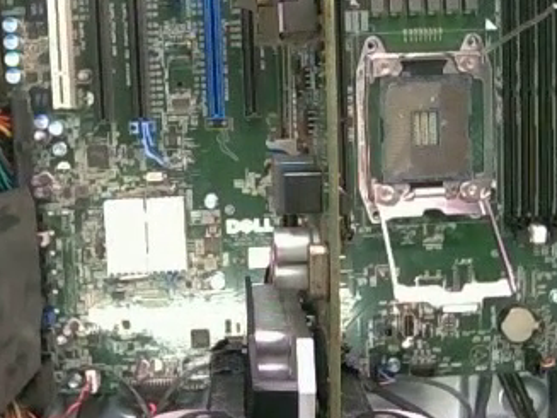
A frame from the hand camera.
Q: If I push the square CPU socket from its left side, will it move toward the centre or away from the centre of the photo?
[a] away from the centre
[b] toward the centre
A: a
Q: Would lifting the square CPU socket straight up in the picture leave it on the right side of the image?
[a] yes
[b] no
A: a
